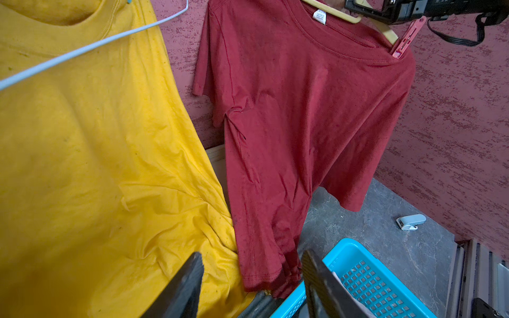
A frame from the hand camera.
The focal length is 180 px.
forward gap from the fingertips along the gripper's axis to the small red-pink plastic clothespin = 10.9 inches
end effector lateral offset to the yellow shirt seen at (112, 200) = 7.3 inches left
horizontal and vertical TCP correction for the small red-pink plastic clothespin = 9.7 inches right / 4.3 inches up
the yellow shirt forward offset from fingertips along the gripper's axis = 4.9 inches
